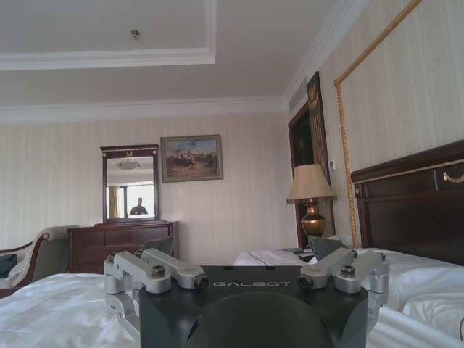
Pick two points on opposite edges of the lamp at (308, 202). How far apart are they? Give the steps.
Actual span ≈ 57.7 cm
Edge pixels: (303, 228), (318, 164)
Span in the image = √((318 − 303)² + (228 − 164)²) = 66 px
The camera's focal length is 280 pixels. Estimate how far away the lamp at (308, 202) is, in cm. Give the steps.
Depth = focal length × actual span / span in the image = 280 × 57.7 / 66 = 244.8 cm
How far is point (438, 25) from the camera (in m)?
1.315
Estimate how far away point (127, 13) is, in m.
2.309
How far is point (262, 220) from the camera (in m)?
3.743
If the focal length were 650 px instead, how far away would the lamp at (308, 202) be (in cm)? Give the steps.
Depth = focal length × actual span / span in the image = 650 × 57.7 / 66 = 568.3 cm
